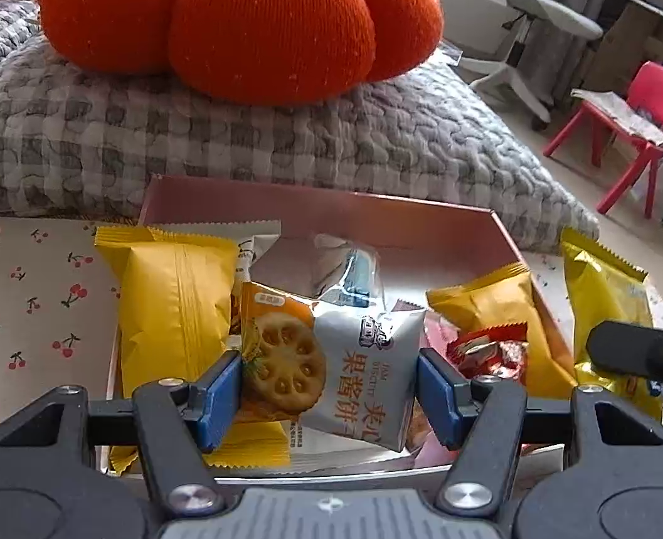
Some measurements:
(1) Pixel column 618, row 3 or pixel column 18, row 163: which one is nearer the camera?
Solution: Pixel column 18, row 163, by the look of it.
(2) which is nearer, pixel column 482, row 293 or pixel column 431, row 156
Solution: It's pixel column 482, row 293.
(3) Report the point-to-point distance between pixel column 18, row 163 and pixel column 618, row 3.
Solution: The distance is about 222.4 cm.
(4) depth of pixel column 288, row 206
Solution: Around 29.5 cm.
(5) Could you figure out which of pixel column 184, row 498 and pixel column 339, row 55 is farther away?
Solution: I'd go with pixel column 339, row 55.
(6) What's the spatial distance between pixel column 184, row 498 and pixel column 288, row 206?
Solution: Roughly 24.6 cm.
